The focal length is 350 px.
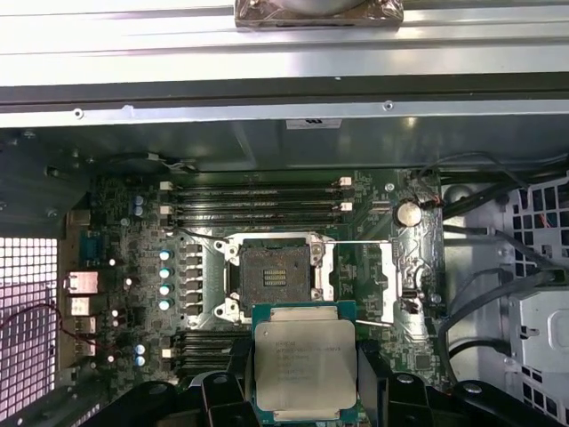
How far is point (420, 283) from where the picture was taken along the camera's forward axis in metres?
0.294

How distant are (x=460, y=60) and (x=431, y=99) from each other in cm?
21.2

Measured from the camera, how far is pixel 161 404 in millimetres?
98

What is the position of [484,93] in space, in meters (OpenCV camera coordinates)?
(0.089, -0.054, 0.153)

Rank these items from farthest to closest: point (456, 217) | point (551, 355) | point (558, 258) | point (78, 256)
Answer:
point (456, 217) > point (78, 256) > point (558, 258) > point (551, 355)

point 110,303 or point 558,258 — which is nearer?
point 558,258

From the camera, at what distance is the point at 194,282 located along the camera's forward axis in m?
0.292

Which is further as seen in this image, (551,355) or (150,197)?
(150,197)

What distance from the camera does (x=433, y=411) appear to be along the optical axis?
0.102 metres

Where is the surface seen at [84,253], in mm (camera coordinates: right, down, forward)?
(-164, 30, 290)

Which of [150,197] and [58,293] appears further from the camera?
[150,197]

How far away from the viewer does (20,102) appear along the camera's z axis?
0.513 feet

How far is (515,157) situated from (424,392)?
236 millimetres

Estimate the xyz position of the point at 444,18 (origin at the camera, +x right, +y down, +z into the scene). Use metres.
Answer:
(0.150, -0.183, 0.321)

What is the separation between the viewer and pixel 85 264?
29.2 centimetres

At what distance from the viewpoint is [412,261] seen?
0.296 m

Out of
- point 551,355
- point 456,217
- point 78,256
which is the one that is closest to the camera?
point 551,355

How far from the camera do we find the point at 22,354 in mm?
228

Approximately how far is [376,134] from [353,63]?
0.461ft

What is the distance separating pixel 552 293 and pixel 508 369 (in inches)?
4.99

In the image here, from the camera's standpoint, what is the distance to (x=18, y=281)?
226 mm

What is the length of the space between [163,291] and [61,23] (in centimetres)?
26.9

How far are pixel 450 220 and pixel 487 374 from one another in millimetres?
136
